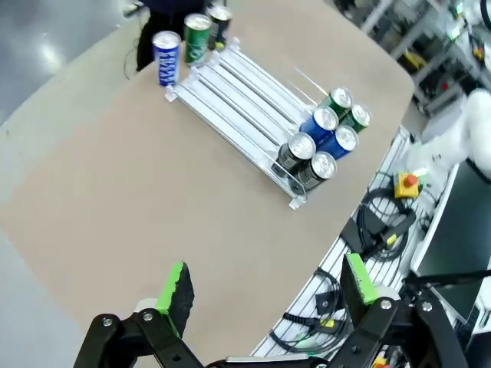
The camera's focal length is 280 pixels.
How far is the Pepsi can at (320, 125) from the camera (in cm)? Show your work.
Physical size ≈ 6.7 cm
Edge pixels: (310, 136), (334, 111)
Apparent size = √((334 - 310)² + (136 - 111)²) = 35 px
Distance from the camera = focal length × physical size / apparent size = 280 × 6.7 / 35 = 53.6 cm
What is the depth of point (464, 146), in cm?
64.1
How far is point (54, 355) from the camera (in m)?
1.007
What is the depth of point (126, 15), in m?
1.688
